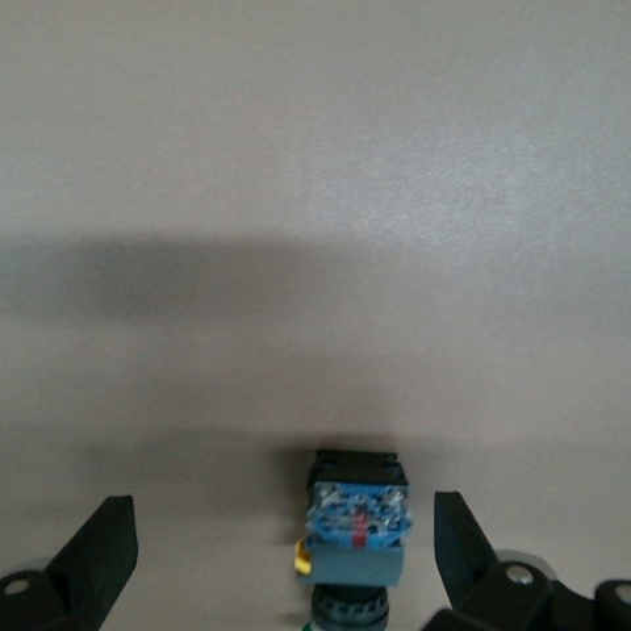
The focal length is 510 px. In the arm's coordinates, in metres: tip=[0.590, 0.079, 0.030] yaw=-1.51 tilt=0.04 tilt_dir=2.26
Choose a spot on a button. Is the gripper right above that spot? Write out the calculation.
Button: at (354, 526)
Where the gripper would land: (292, 459)
Offset right in the picture ≈ 0.023 m
Offset up in the picture ≈ -0.013 m
Picture right, in the arm's axes = (cos(yaw), sin(yaw)) = (cos(-1.51), sin(-1.51)) = (0.061, -0.998)
Picture up, in the arm's axes = (-sin(yaw), cos(yaw)) = (0.998, 0.061)
Move = offset right × picture right + offset up × picture up = 0.023 × (0.061, -0.998) + (-0.013) × (0.998, 0.061) = (-0.012, -0.024) m
Target = tip + move = (0.590, 0.079) + (-0.012, -0.024) = (0.578, 0.055) m
Distance to move = √((-0.012)² + (-0.024)²) = 0.027 m
Lined up (within 0.02 m)? 0.027 ≥ 0.02, so no
